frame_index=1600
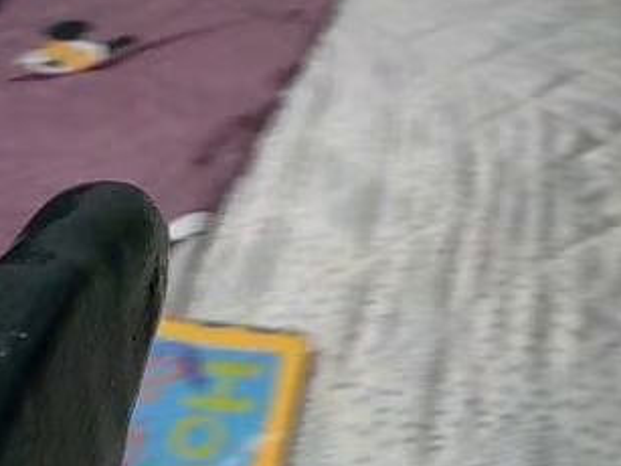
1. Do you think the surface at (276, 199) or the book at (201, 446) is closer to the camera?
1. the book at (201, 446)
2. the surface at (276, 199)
1. the book at (201, 446)
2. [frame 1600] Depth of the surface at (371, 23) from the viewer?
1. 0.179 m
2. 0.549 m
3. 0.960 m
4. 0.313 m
3. 0.960 m
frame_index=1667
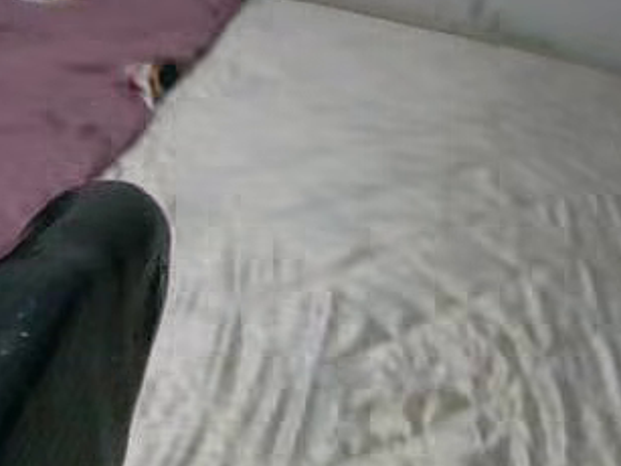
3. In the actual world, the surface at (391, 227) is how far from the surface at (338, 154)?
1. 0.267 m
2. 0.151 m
2. 0.151 m
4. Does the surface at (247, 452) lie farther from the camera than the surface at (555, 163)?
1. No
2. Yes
1. No
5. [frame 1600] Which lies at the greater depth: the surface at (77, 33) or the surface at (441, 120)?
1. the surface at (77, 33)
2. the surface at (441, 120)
1. the surface at (77, 33)
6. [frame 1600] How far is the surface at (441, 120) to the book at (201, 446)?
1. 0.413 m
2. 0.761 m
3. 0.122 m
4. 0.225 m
1. 0.413 m
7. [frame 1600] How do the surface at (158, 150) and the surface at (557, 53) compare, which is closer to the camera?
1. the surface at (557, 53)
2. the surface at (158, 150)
2. the surface at (158, 150)
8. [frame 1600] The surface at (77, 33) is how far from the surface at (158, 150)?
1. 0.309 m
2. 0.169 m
1. 0.309 m
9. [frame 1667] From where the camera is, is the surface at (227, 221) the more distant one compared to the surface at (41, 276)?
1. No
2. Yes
2. Yes
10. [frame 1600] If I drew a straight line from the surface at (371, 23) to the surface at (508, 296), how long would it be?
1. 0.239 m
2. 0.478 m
2. 0.478 m
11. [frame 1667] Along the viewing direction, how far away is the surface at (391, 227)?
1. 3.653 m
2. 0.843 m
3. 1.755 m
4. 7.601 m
2. 0.843 m
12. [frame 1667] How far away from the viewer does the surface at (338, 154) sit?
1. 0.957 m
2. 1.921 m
1. 0.957 m
